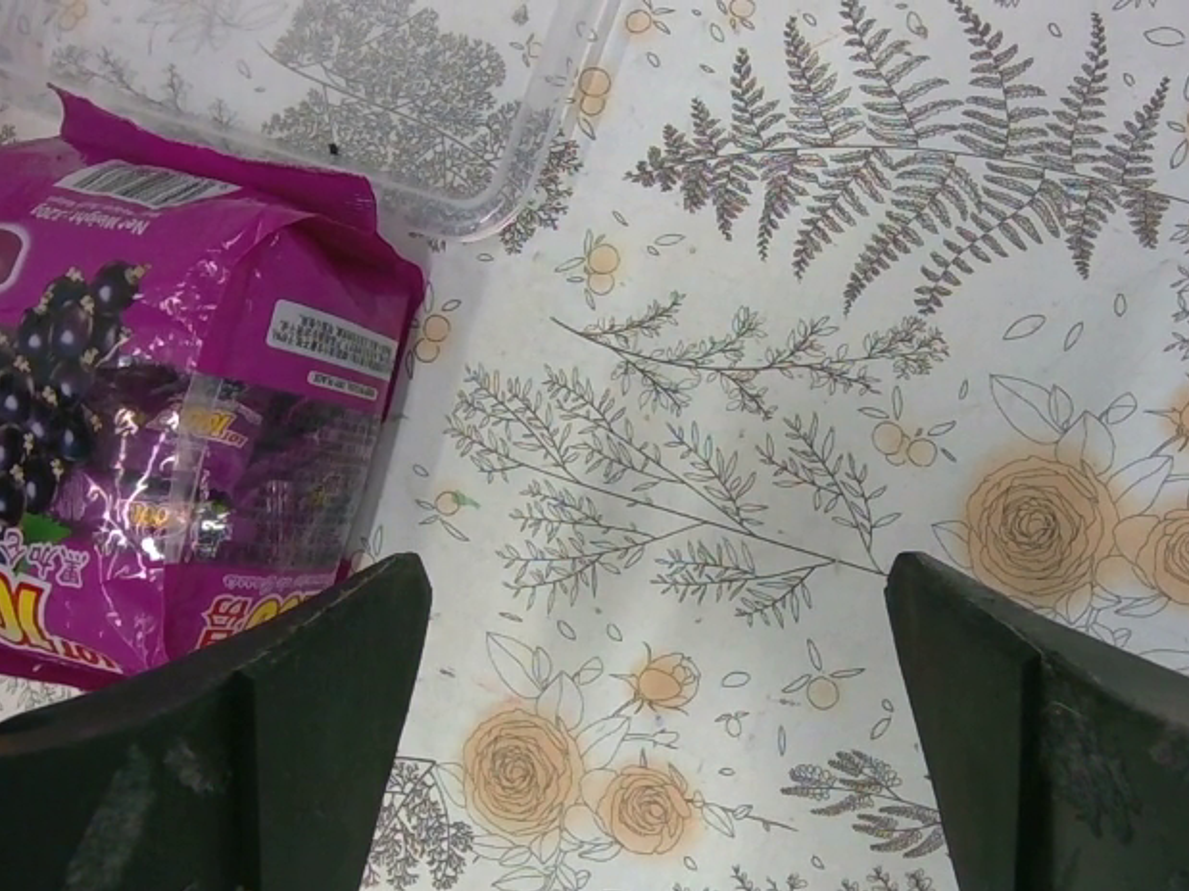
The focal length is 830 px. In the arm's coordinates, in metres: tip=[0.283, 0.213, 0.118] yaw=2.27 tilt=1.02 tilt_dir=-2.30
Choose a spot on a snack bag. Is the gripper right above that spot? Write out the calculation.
Snack bag: at (106, 481)
Going straight down, the gripper lands at: (741, 573)
Gap right in the image ≈ -0.153 m
Gap up in the image ≈ 0.024 m
Image right, in the arm's axes = (cos(yaw), sin(yaw)) = (cos(2.27), sin(2.27)) = (-0.644, 0.765)
Image up, in the arm's axes = (-sin(yaw), cos(yaw)) = (-0.765, -0.644)
Move = gap right × image right + gap up × image up = -0.153 × (-0.644, 0.765) + 0.024 × (-0.765, -0.644) = (0.080, -0.133) m
Target = tip + move = (0.283, 0.213) + (0.080, -0.133) = (0.363, 0.080) m
Length of the move = √(0.080² + (-0.133)²) = 0.155 m
Lined up (within 0.02 m)? 0.155 ≥ 0.02, so no
